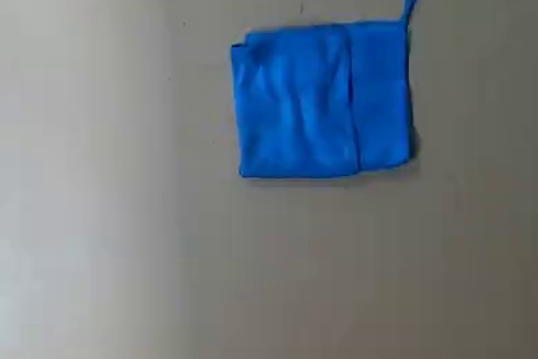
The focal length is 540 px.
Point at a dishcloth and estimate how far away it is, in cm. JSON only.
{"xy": [325, 99], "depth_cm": 53.1}
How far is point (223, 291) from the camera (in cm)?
58.8
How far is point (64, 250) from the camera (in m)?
0.599
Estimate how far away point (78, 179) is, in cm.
58.2
